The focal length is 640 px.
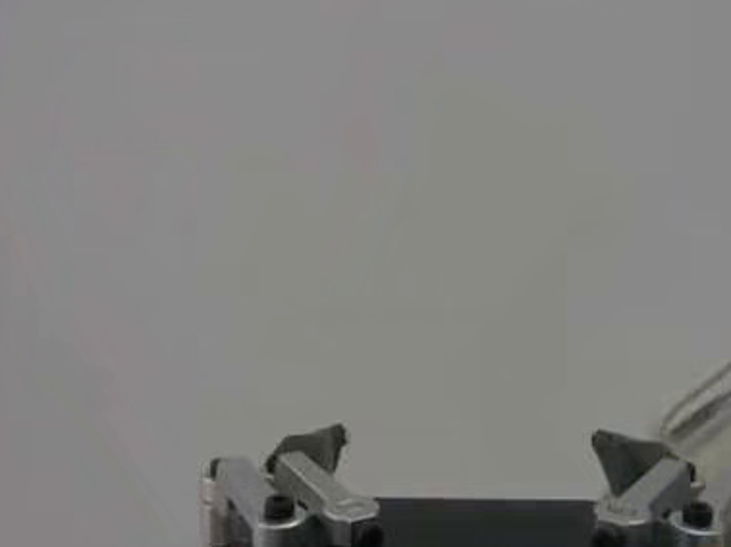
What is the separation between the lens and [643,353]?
24.83 inches

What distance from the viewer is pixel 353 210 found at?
69.3cm

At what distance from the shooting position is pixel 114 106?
0.736 metres

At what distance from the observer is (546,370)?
650 mm

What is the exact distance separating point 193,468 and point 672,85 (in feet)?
2.123

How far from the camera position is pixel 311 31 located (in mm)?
702

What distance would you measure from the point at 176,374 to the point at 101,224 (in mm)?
184

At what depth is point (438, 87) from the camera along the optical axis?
0.672 meters

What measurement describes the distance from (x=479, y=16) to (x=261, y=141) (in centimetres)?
26.9

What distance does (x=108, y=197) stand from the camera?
733mm

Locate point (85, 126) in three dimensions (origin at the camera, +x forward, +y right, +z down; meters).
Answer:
(0.740, -0.303, -0.162)

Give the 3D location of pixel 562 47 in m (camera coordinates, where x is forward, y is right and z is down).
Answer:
(0.648, 0.207, -0.238)

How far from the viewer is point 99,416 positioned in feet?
2.340

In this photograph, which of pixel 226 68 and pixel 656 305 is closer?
pixel 656 305

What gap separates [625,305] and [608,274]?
0.037 metres

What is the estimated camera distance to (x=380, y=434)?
672mm

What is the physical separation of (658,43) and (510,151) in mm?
190

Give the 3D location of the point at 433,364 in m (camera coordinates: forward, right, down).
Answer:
(0.669, 0.073, 0.097)

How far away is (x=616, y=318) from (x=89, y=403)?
1.863 ft

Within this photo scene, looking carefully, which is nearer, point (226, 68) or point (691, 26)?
point (691, 26)

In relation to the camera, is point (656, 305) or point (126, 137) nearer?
point (656, 305)
